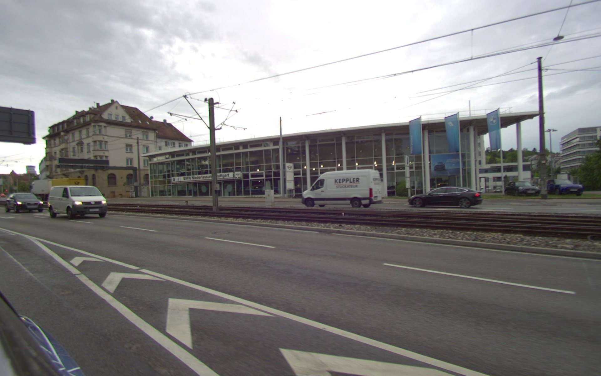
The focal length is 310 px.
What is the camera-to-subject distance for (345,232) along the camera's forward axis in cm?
1074

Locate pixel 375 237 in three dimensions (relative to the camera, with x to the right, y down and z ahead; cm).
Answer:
(252, 154, 986)

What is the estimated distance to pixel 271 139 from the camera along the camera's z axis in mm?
44898

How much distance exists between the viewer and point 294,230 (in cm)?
1174

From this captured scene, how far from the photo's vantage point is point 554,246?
299 inches

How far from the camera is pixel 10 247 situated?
8.67 meters

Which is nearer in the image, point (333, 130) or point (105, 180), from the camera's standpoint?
point (333, 130)

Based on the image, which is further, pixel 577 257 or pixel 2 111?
pixel 2 111

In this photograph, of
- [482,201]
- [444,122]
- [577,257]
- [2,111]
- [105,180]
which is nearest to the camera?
[577,257]

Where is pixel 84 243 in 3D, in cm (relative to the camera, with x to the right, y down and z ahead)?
(-630, 163, 928)

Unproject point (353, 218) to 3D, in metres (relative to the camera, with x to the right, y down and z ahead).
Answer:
(2.56, 1.38, 13.84)

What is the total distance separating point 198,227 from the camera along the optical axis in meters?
12.9

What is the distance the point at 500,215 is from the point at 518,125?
3100 cm

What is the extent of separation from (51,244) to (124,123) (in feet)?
239

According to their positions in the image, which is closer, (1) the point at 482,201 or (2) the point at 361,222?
(2) the point at 361,222

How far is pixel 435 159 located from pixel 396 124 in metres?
6.43

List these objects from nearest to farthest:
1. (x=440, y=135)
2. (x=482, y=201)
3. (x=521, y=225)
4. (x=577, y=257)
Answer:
(x=577, y=257)
(x=521, y=225)
(x=482, y=201)
(x=440, y=135)

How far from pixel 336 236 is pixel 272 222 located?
13.3 ft

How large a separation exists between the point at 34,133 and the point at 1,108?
2608mm

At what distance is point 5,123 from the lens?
82.2 ft

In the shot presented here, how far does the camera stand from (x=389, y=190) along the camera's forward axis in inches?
780

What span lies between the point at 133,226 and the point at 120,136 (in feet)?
223

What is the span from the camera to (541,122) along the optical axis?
2539 cm
